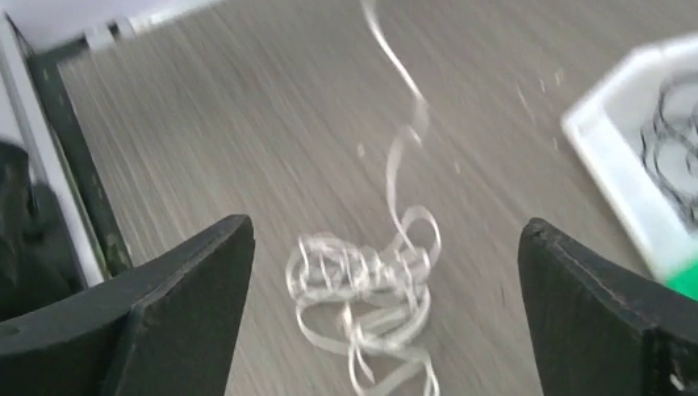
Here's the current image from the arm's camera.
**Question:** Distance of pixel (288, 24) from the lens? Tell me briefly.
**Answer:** Looks like 48.9 cm.

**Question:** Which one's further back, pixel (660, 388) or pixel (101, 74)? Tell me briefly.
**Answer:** Looks like pixel (101, 74).

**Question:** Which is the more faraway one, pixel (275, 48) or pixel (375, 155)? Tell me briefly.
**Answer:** Probably pixel (275, 48).

